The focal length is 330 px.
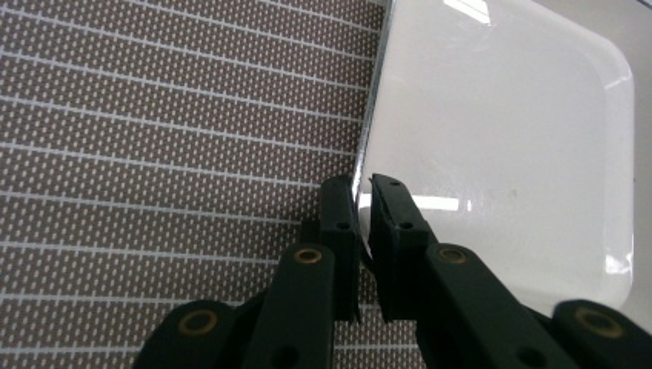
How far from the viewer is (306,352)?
0.047 meters

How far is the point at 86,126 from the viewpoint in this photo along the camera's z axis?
0.095 meters

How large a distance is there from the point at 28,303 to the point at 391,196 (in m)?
0.097

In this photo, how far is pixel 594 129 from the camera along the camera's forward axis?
0.511ft

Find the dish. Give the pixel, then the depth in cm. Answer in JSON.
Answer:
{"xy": [509, 139], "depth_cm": 13.9}

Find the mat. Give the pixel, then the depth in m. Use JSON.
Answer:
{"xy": [156, 129], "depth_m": 0.100}

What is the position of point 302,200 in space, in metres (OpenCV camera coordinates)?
(-0.008, 0.005, 0.110)

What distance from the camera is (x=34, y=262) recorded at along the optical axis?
0.086 metres

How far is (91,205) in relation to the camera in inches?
3.63

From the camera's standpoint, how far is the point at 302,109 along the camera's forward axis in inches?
4.52

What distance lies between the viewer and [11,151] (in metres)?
0.089

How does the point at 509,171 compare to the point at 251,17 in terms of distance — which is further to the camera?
the point at 509,171

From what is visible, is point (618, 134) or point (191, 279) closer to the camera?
point (191, 279)

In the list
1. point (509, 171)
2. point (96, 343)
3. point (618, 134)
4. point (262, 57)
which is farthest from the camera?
point (618, 134)

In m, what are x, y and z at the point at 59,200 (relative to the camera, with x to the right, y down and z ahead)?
(-0.073, 0.004, 0.090)

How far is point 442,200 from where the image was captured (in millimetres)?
109

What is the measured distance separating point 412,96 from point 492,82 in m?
0.041

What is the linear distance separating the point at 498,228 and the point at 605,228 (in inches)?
2.78

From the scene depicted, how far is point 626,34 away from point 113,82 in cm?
23.3
